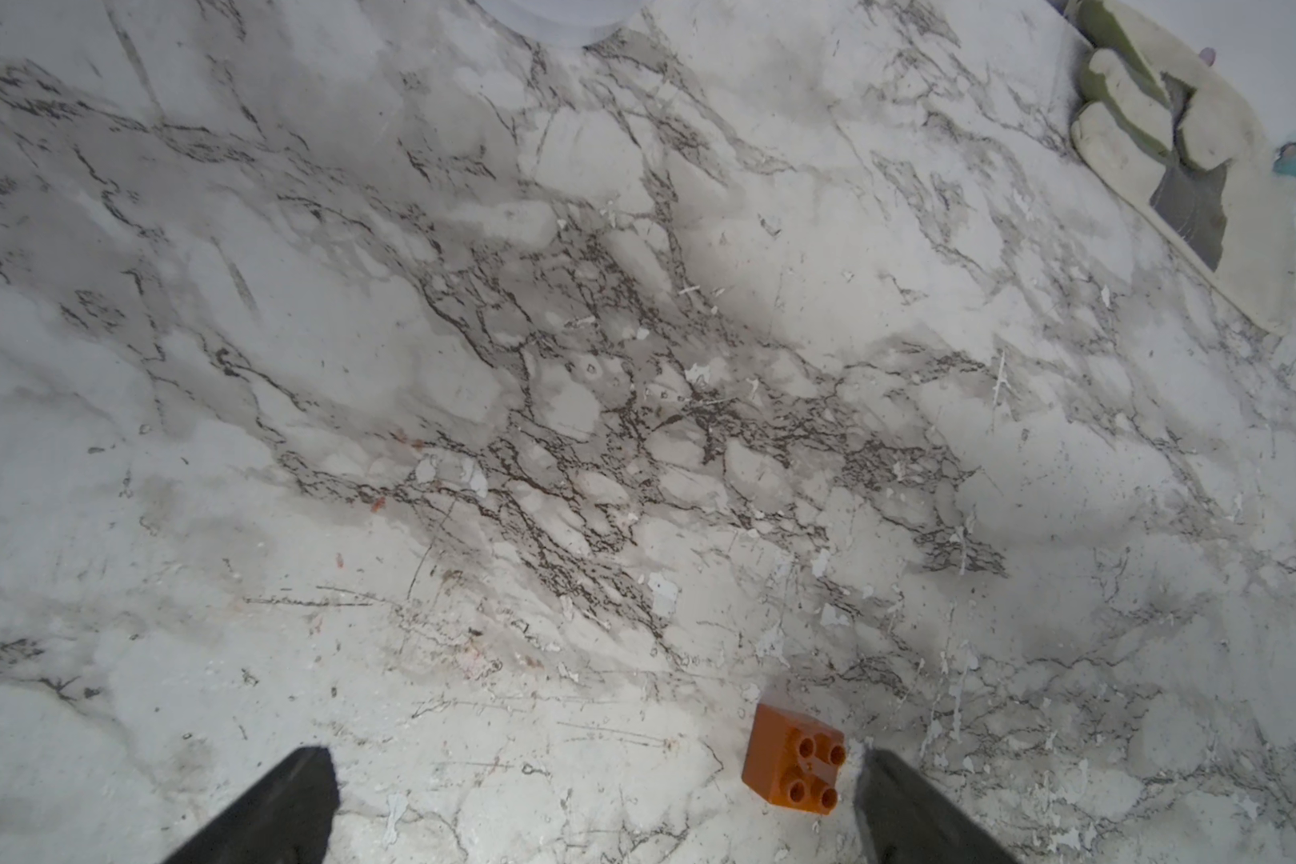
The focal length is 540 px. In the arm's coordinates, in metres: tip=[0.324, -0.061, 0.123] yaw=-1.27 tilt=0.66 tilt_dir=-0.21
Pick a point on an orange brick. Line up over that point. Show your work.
Orange brick: at (792, 757)
Spot straight below the gripper: (481, 642)
Gap right in the picture ~ 0.120 m
Gap up in the picture ~ -0.047 m
Picture right, in the arm's axes = (cos(yaw), sin(yaw)) = (cos(-1.27), sin(-1.27)) = (0.296, -0.955)
Picture up, in the arm's axes = (-sin(yaw), cos(yaw)) = (0.955, 0.296)
Move = gap right * picture right + gap up * picture up = 0.120 * (0.296, -0.955) + (-0.047) * (0.955, 0.296) = (-0.009, -0.129) m
Target = tip + move = (0.324, -0.061) + (-0.009, -0.129) = (0.315, -0.190) m
Length of the move = sqrt((-0.009)**2 + (-0.129)**2) = 0.129 m
Lined up already (within 0.02 m)? 0.129 >= 0.02, so no
